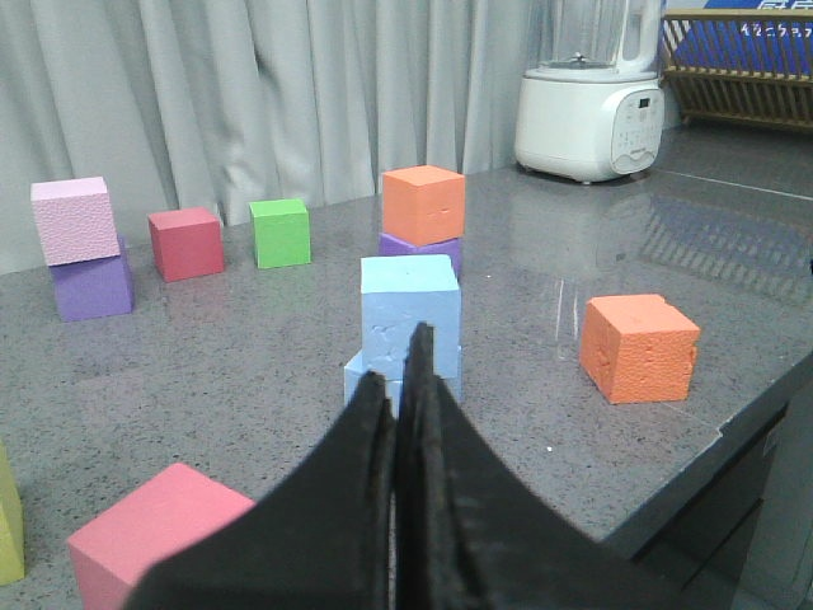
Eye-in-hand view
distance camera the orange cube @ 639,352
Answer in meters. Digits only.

0.450

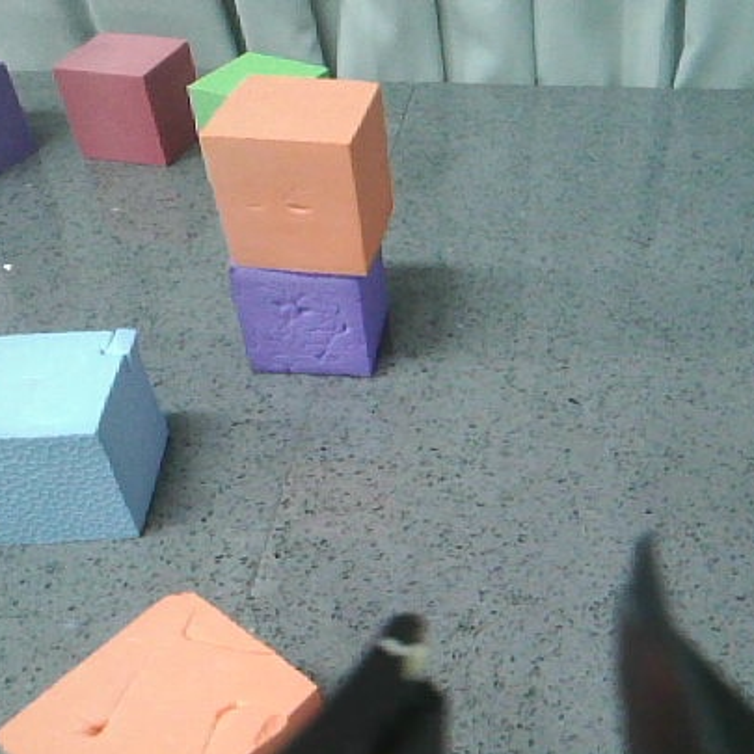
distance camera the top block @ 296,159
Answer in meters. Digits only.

0.366

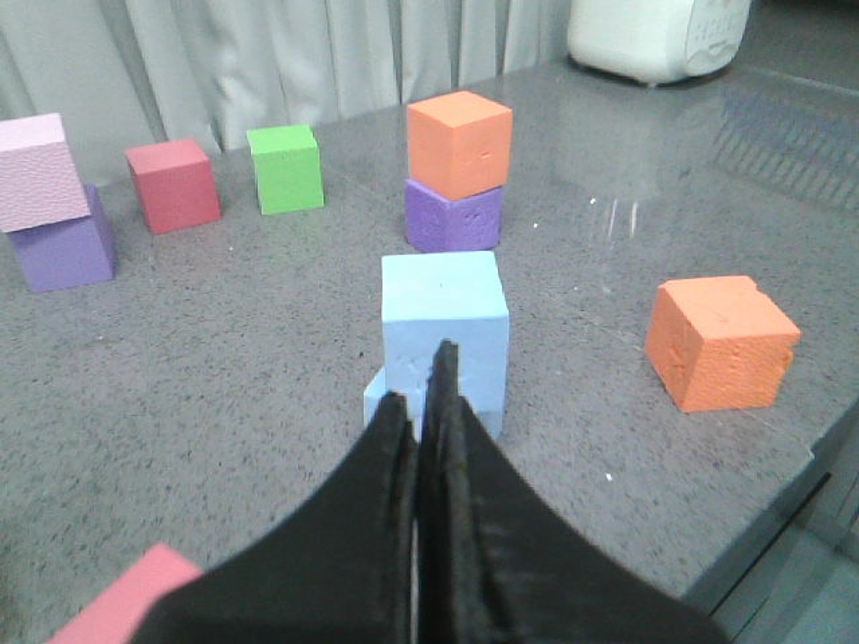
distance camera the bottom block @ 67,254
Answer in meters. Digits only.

0.514

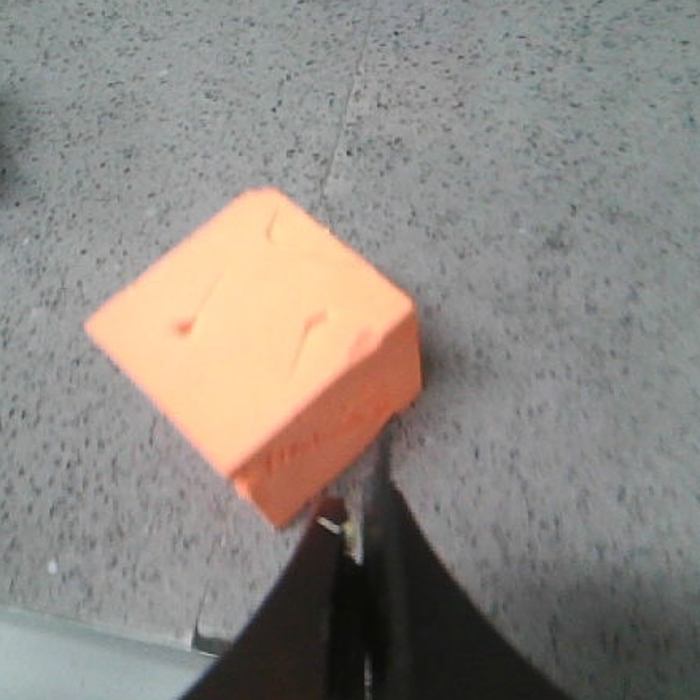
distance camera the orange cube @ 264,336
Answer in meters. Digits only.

0.193

